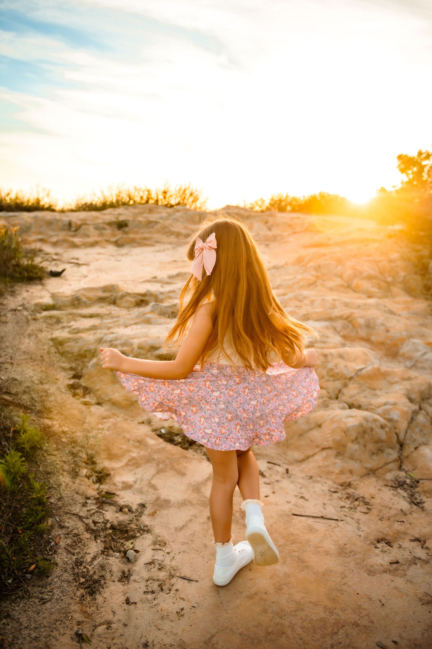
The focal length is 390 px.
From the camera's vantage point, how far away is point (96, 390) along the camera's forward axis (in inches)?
123

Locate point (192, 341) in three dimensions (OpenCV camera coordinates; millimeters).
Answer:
(-105, 74, 1743)

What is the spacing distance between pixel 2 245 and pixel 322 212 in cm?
603

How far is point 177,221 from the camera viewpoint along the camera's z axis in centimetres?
700

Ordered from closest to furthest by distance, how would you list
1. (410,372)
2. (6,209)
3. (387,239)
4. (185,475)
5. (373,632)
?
(373,632) < (185,475) < (410,372) < (387,239) < (6,209)

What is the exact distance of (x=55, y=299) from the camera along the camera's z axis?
4258 millimetres

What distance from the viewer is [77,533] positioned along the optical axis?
6.75ft

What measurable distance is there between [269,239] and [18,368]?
4.42m

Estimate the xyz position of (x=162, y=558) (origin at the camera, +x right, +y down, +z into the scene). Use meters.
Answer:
(-0.28, 1.21, 2.03)

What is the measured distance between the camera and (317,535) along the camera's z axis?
7.25 feet

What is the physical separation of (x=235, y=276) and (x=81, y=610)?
164 cm

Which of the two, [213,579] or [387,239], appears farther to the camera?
[387,239]

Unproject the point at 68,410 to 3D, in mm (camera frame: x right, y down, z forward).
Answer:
(-1068, 625, 2850)

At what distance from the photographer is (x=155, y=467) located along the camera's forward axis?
259cm

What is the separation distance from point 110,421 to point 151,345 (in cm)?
77

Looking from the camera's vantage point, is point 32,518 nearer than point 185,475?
Yes

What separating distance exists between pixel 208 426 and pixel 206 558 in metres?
0.81

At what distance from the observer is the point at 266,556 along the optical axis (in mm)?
1734

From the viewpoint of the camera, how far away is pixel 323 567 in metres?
2.00

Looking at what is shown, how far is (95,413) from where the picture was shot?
2.92 metres

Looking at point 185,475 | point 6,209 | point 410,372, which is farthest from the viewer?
point 6,209

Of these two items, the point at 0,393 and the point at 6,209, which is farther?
the point at 6,209

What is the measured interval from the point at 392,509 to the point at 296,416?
37.1 inches
